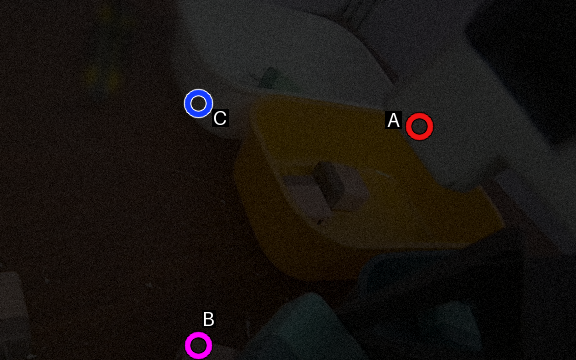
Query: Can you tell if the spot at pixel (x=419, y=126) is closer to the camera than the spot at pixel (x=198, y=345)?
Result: yes
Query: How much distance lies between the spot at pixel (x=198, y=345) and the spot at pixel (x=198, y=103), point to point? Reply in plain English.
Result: The direct distance between the spot at pixel (x=198, y=345) and the spot at pixel (x=198, y=103) works out to 246mm.
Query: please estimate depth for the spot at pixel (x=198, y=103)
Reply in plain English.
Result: Seen from the camera, the spot at pixel (x=198, y=103) lies at a depth of 436mm.
